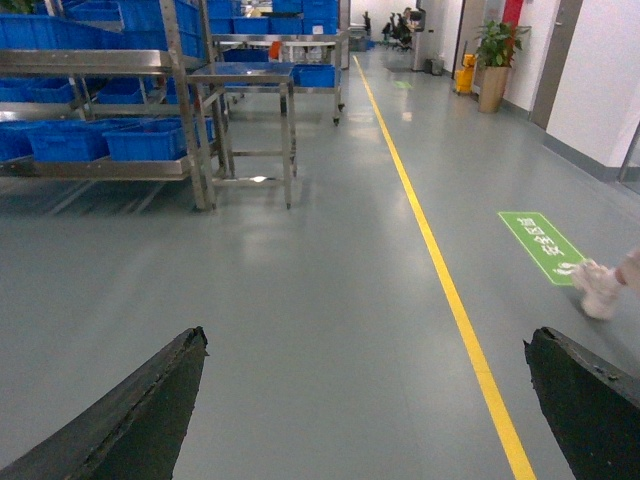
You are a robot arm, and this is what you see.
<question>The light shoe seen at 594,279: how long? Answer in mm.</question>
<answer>247</answer>
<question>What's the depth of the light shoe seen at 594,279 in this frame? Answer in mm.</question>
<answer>1591</answer>
